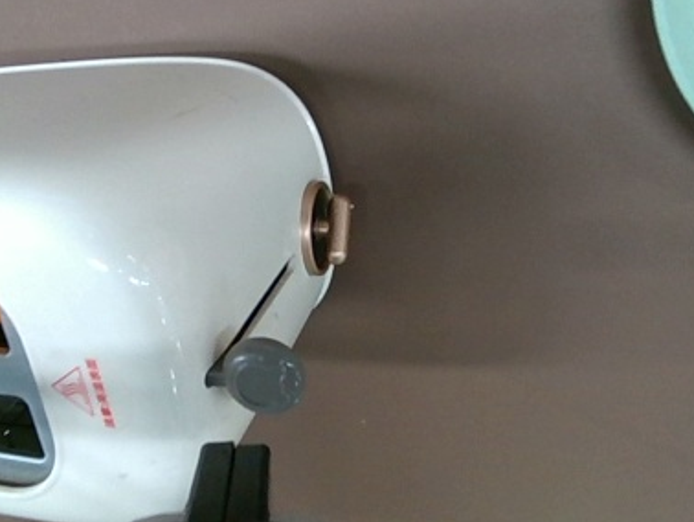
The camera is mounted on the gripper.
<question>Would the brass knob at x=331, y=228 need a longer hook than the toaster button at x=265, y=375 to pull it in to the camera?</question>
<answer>yes</answer>
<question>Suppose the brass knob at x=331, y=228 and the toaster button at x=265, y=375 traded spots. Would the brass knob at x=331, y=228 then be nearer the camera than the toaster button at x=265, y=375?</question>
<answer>yes</answer>
